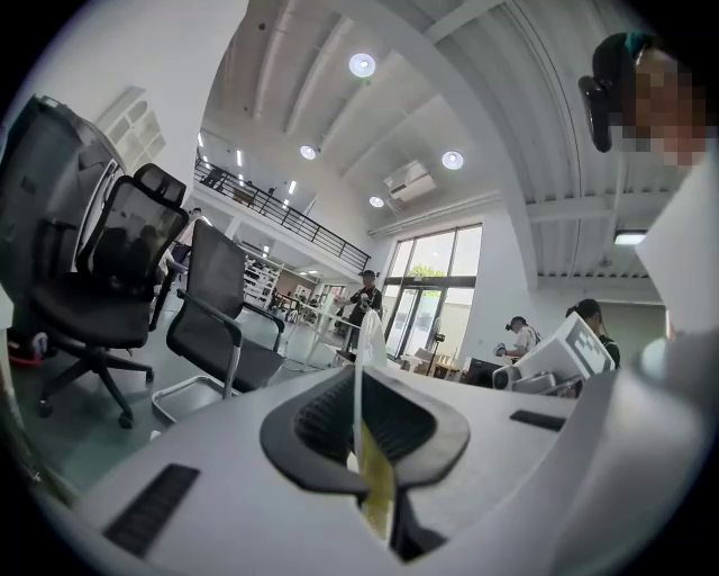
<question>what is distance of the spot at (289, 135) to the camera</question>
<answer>185.9 in</answer>
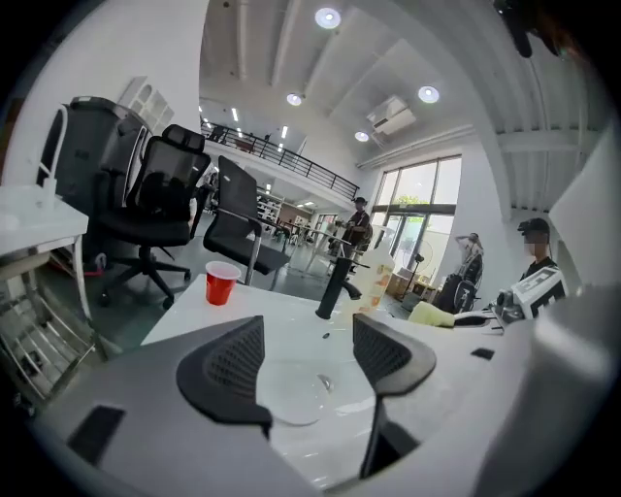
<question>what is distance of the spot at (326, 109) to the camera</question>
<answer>190.5 in</answer>
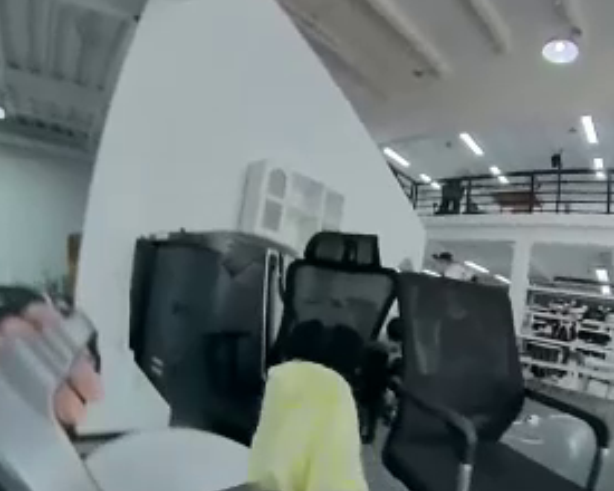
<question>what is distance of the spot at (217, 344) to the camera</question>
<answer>49.5 in</answer>
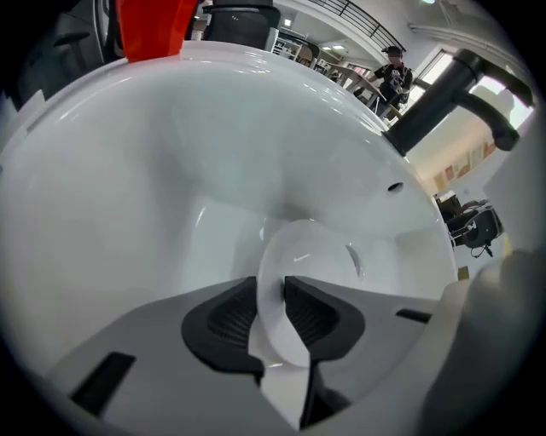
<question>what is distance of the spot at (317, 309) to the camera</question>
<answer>2.4 in</answer>
